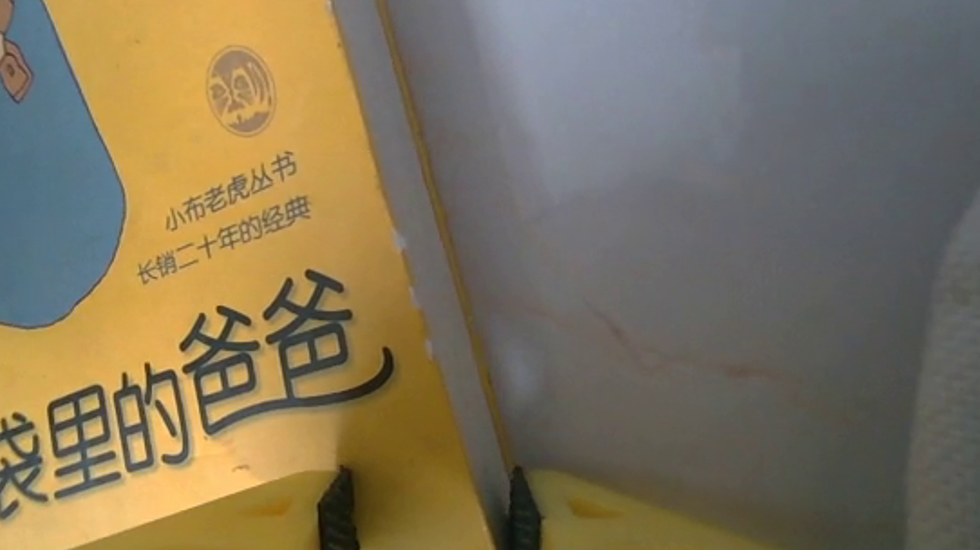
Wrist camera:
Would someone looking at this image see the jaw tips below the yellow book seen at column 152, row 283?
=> Yes.
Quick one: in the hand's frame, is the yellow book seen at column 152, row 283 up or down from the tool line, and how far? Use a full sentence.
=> In the gripper frame, the vertical correction needed to align with the yellow book seen at column 152, row 283 is 0.024 m up.
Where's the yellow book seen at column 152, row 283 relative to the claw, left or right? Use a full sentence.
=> Relative to the end effector, the yellow book seen at column 152, row 283 falls on the left.
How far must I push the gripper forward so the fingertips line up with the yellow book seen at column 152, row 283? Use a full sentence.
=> The yellow book seen at column 152, row 283 lies ahead of the gripper tips, along the gripper axis, by 0.015 m.
